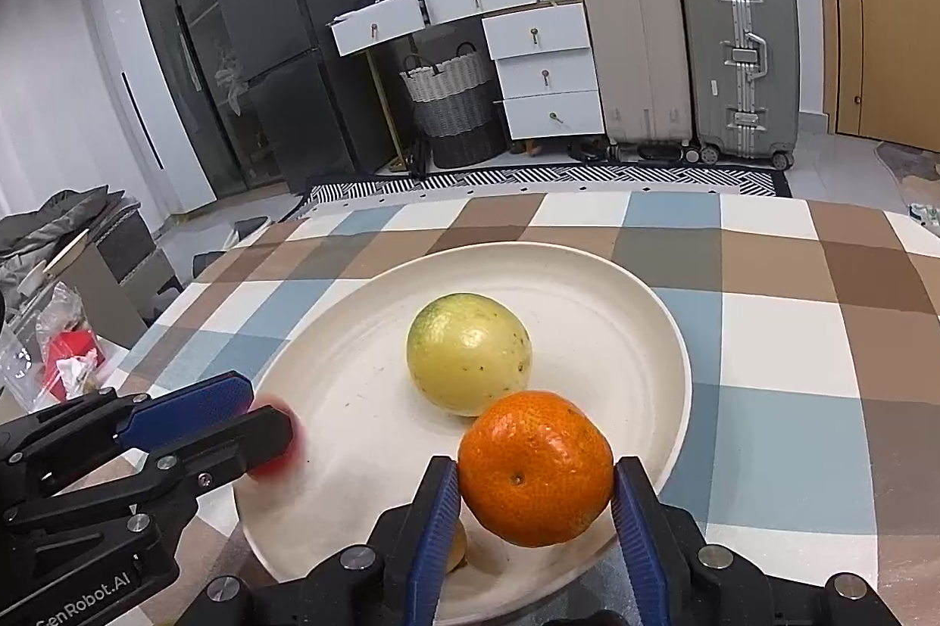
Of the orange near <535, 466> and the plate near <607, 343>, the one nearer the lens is the orange.
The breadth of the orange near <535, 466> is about 1.4 inches.
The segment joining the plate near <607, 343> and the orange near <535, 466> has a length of 4.2 inches.
